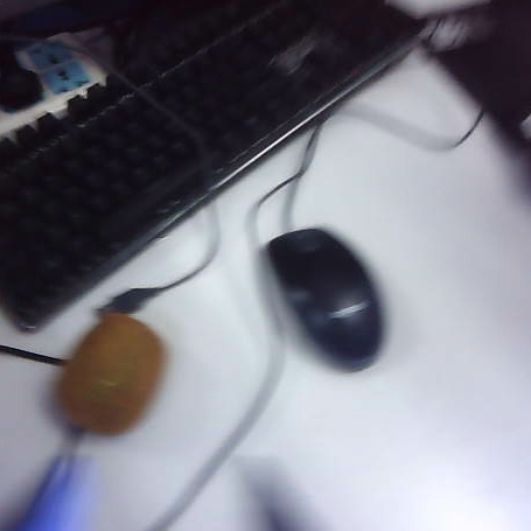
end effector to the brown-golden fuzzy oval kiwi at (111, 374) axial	0.164 m
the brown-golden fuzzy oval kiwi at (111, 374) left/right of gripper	left
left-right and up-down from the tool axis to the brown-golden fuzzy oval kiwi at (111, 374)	left by 0.050 m, then down by 0.126 m
